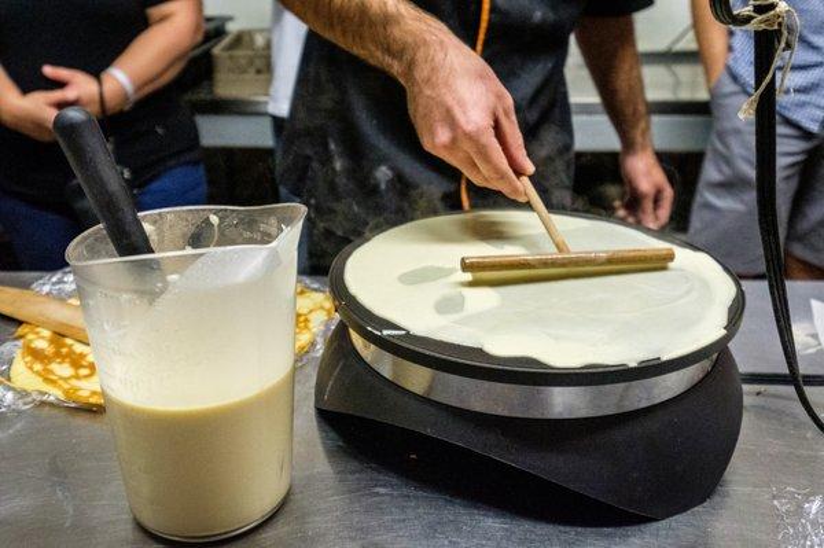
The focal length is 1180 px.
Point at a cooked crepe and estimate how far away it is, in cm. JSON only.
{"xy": [540, 308], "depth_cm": 110.7}
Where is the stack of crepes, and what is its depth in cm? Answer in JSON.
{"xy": [78, 361], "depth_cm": 131.3}
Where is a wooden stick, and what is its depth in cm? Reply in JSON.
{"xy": [570, 258], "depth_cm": 115.2}
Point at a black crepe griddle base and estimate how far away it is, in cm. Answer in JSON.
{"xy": [566, 448], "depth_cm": 102.8}
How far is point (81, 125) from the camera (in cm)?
94.5
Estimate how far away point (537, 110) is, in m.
1.72
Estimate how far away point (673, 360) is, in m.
1.01
